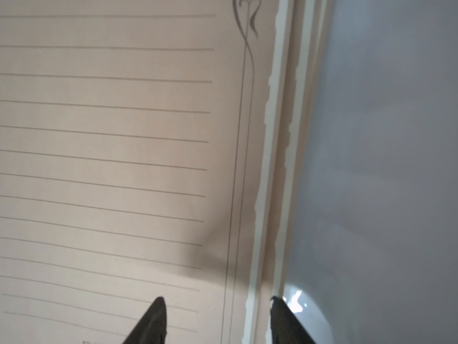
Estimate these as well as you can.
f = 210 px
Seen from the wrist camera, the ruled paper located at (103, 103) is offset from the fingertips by 54 mm to the left.
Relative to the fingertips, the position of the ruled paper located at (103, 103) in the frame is higher.
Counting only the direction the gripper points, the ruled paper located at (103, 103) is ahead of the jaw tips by 40 mm.
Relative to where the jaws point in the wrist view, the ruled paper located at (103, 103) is 77 mm up.
